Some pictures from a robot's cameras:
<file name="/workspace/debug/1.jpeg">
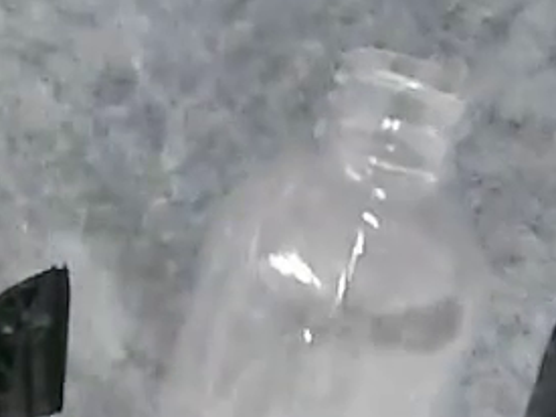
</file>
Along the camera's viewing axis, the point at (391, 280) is 0.172 meters out.
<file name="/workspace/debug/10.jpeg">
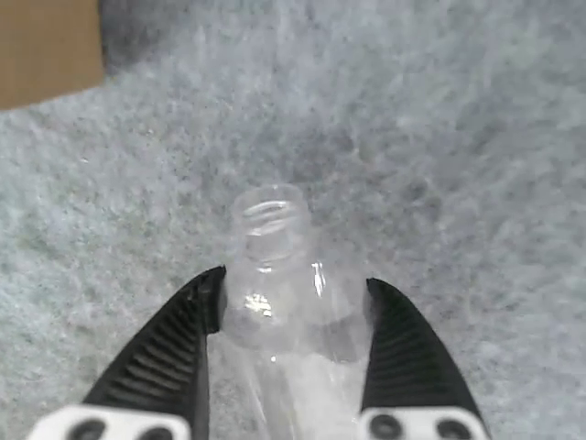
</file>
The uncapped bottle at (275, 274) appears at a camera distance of 0.138 meters.
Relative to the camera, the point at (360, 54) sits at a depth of 0.119 meters.
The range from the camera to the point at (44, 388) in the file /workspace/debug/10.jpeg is 0.178 meters.
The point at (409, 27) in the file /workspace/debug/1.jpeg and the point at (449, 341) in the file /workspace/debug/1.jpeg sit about 0.062 meters from each other.
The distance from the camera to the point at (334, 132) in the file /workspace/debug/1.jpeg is 0.157 meters.
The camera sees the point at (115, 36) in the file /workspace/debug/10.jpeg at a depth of 0.119 meters.
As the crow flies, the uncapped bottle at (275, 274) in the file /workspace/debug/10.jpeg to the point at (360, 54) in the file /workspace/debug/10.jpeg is 0.073 meters.
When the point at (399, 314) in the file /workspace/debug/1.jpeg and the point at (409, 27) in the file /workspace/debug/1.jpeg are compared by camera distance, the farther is the point at (399, 314) in the file /workspace/debug/1.jpeg.
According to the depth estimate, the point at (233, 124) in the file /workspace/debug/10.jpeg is 0.128 meters from the camera.
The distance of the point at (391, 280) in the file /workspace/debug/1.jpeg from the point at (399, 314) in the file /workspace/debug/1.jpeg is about 0.007 meters.
